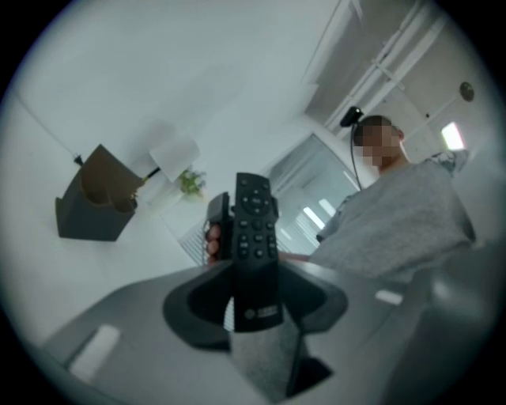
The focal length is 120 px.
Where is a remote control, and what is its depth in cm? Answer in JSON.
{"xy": [255, 230], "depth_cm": 10.7}
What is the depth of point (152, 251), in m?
0.333
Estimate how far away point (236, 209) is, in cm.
11.2
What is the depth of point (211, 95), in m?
0.396
